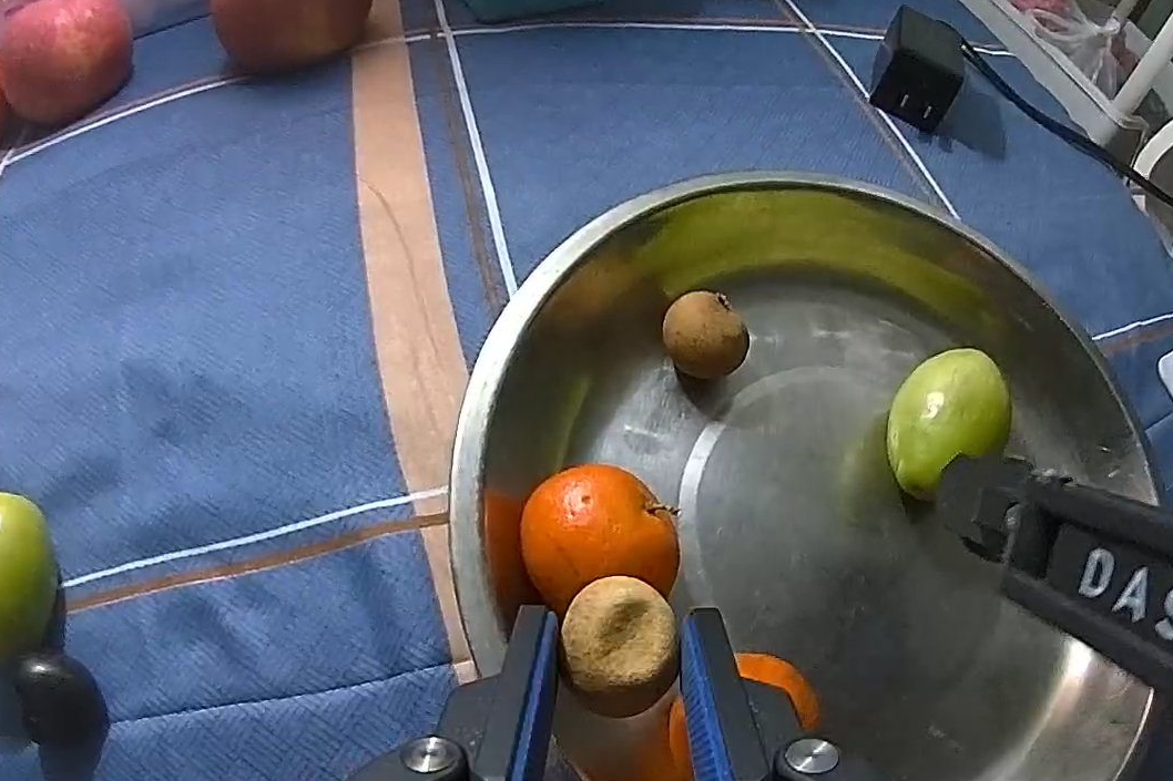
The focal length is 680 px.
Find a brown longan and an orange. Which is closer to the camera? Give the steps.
Brown longan: at (705, 332), depth ≈ 19.5 cm
Orange: at (600, 537), depth ≈ 15.1 cm
Depths: 15.1 < 19.5
Answer: orange
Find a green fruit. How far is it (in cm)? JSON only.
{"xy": [949, 418], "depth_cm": 18.0}
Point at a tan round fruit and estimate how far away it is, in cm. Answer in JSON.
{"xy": [619, 643], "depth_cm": 11.8}
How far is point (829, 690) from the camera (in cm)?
17.7
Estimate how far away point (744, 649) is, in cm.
17.9
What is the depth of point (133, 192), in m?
0.21
